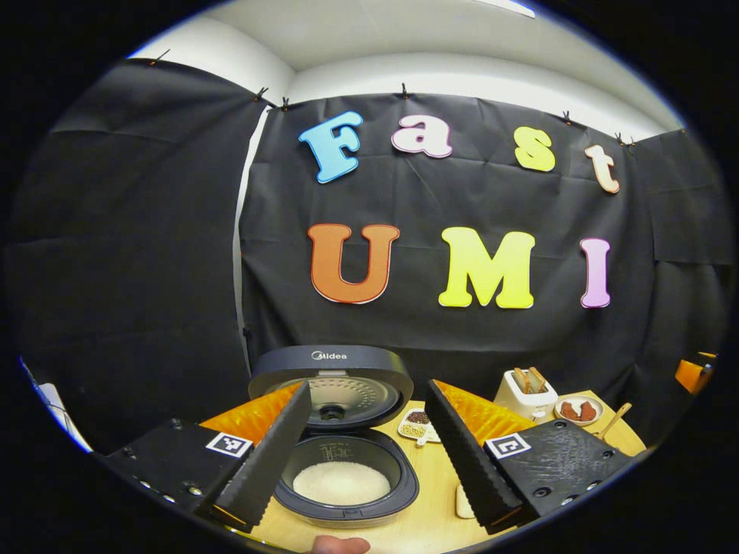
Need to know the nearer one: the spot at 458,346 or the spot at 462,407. spot at 462,407
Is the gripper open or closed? The gripper is open.
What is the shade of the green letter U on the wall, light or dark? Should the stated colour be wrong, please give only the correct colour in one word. Orange
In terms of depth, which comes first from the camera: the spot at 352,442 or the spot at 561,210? spot at 352,442
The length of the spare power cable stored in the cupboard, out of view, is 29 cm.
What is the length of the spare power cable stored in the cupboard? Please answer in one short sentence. The spare power cable is 29 cm long.
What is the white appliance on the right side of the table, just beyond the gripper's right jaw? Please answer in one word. Toaster
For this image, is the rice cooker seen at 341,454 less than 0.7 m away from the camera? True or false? true
